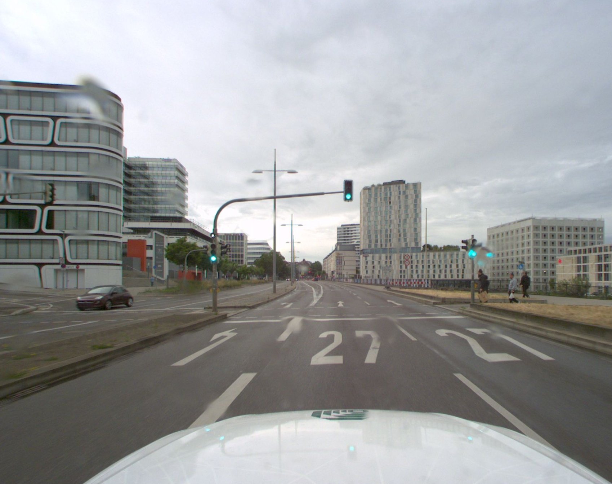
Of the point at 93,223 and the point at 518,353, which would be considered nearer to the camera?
the point at 518,353

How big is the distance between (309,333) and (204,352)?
3.00m

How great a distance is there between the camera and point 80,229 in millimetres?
45452

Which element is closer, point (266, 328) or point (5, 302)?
point (266, 328)

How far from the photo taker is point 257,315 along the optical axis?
15302 mm

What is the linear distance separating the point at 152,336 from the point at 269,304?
44.1 feet

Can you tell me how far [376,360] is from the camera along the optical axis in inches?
245

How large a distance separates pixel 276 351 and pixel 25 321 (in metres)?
14.9

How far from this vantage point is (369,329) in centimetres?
996

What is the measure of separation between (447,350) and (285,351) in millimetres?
3357

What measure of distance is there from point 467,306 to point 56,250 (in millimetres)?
47574

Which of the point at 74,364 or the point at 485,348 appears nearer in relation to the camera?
the point at 74,364

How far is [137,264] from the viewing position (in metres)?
76.6

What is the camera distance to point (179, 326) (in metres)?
10.8

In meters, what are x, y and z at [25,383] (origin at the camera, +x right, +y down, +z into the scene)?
(-4.06, 2.06, 5.32)

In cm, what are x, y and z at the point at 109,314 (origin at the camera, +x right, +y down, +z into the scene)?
(-1017, 381, 1900)

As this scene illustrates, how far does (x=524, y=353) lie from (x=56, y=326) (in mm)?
15769

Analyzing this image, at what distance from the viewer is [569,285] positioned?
32.9 metres

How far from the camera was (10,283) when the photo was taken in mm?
44354

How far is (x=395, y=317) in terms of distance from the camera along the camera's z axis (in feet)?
42.8

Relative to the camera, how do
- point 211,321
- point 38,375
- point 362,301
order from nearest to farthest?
point 38,375, point 211,321, point 362,301

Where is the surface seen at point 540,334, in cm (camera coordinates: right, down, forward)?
(595, 228, 814)

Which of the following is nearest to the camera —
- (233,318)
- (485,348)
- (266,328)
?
(485,348)
